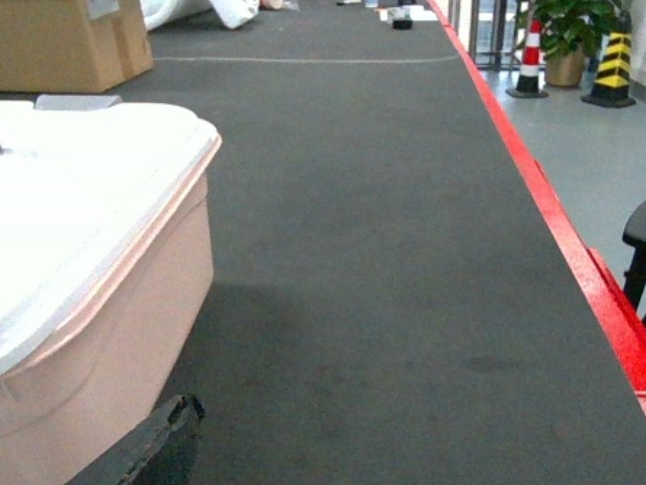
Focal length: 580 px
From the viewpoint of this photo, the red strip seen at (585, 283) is 531 millimeters away.
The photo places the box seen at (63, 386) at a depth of 268 millimeters.
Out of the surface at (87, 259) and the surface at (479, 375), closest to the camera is the surface at (87, 259).
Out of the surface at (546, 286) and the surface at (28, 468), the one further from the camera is the surface at (546, 286).
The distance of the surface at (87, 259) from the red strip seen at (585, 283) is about 437 millimeters.
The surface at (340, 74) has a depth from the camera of 1356 millimeters.
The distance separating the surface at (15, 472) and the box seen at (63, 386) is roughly 46 millimeters.
